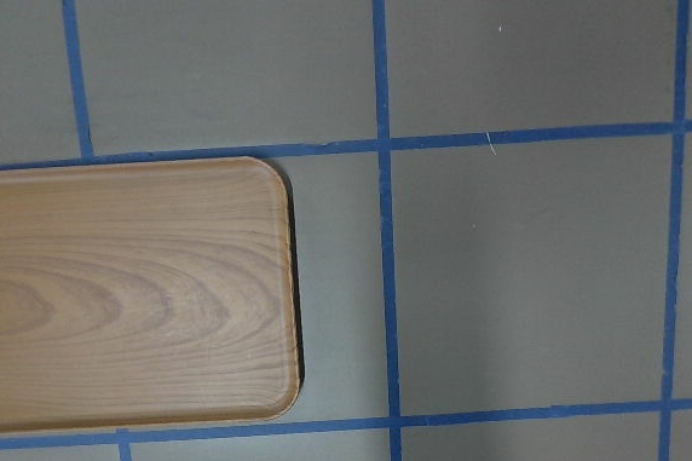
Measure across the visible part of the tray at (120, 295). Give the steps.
True size ~ 22.7 cm
Edge pixels: (112, 164), (125, 425)
Size in the image = sqrt((125 - 112)**2 + (425 - 164)**2) = 261 px
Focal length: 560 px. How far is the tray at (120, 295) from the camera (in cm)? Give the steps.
Distance from the camera = focal length * true size / size in the image = 560 * 22.7 / 261 = 48.7 cm
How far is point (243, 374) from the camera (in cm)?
49.2
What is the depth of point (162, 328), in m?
0.48
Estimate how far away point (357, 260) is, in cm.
47.8
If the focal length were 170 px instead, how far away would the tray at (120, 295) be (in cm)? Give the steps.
Distance from the camera = focal length * true size / size in the image = 170 * 22.7 / 261 = 14.8 cm
